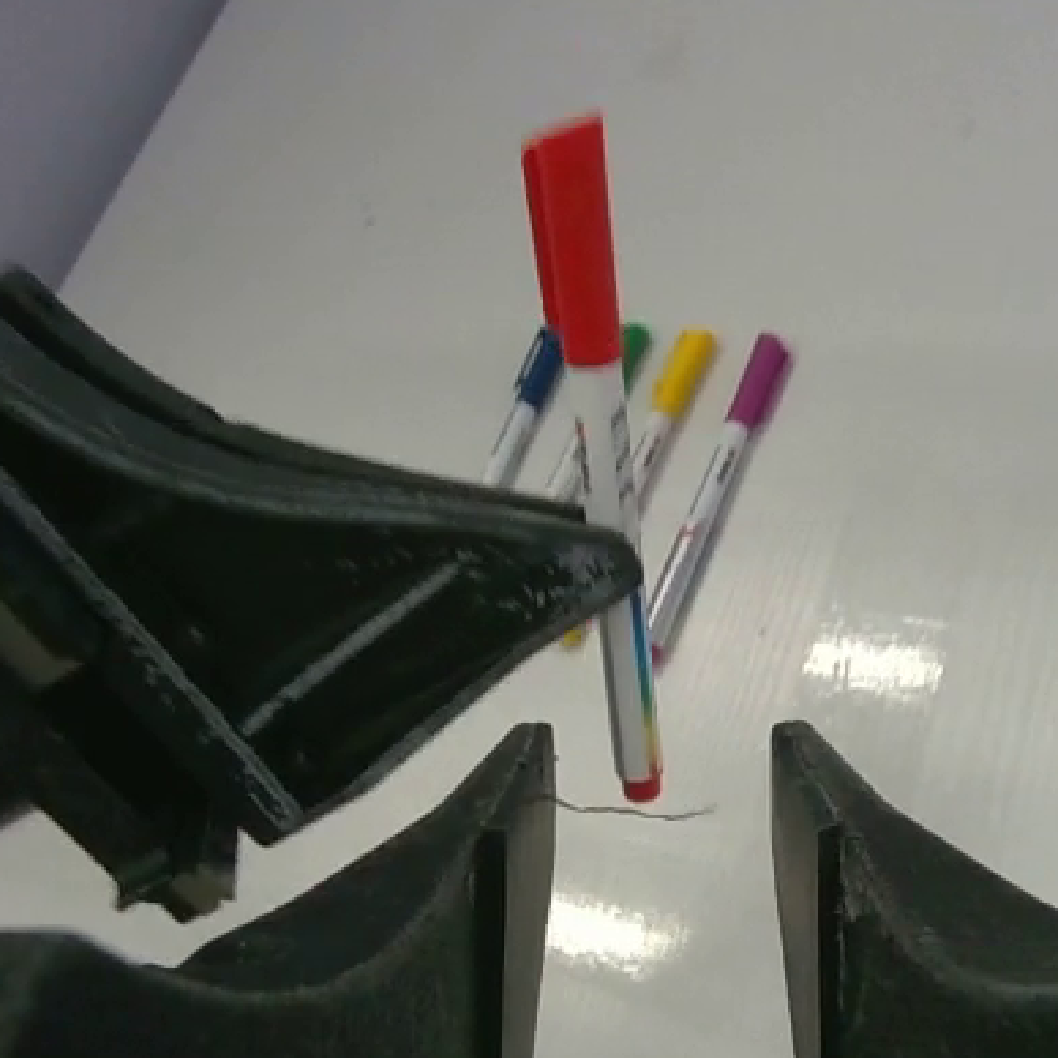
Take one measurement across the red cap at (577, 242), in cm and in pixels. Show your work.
Real span: about 1.3 cm
Edge pixels: (537, 246), (610, 239)
Apparent span = sqrt((610 - 537)^2 + (246 - 239)^2) = 73 px
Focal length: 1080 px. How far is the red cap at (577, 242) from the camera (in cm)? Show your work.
Distance from the camera = focal length * real span / apparent span = 1080 * 1.3 / 73 = 19.2 cm
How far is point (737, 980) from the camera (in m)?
0.333
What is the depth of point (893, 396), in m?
0.398
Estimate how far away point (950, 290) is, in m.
0.407
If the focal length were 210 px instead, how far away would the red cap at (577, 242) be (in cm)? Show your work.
Distance from the camera = focal length * real span / apparent span = 210 * 1.3 / 73 = 3.7 cm
